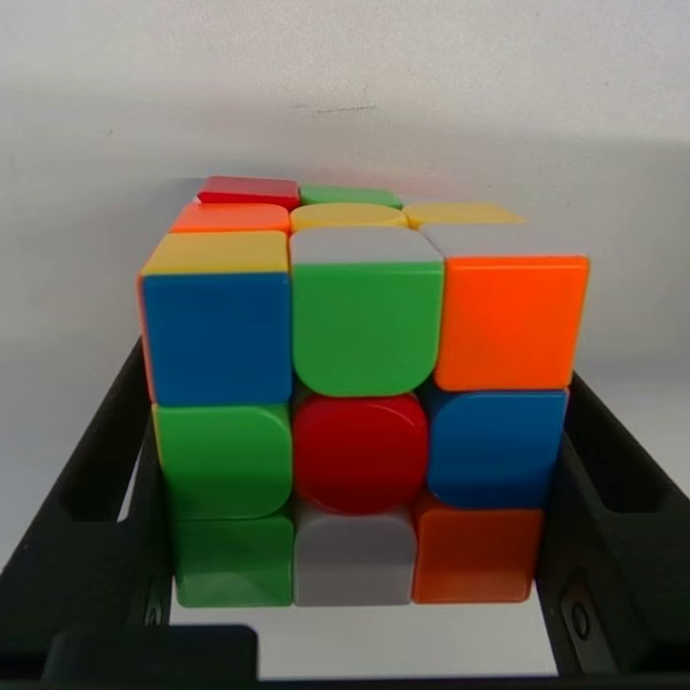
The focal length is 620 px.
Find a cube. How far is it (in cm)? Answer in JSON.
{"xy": [358, 403], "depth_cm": 8.8}
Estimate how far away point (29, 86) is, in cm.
12.7
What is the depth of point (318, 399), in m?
0.089
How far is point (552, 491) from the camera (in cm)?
9.5
